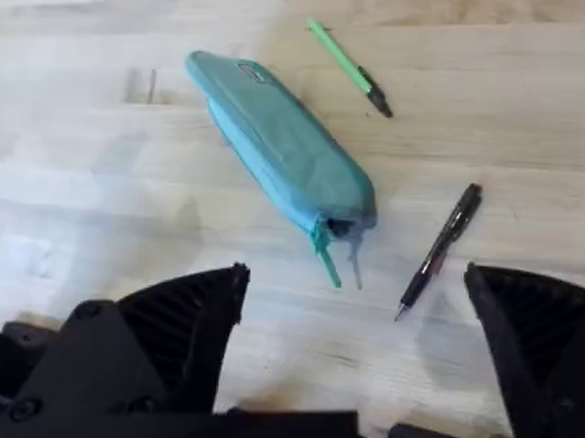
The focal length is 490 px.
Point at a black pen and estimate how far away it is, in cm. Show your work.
Position in the image: (444, 249)
Edge pixels: (395, 320), (479, 187)
Apparent size = √((479 - 395)² + (320 - 187)²) = 157 px
Physical size ≈ 14.5 cm
Depth = focal length × physical size / apparent size = 490 × 14.5 / 157 = 45.3 cm
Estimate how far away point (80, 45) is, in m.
0.64
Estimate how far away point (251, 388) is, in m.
0.50
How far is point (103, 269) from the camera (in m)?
0.58
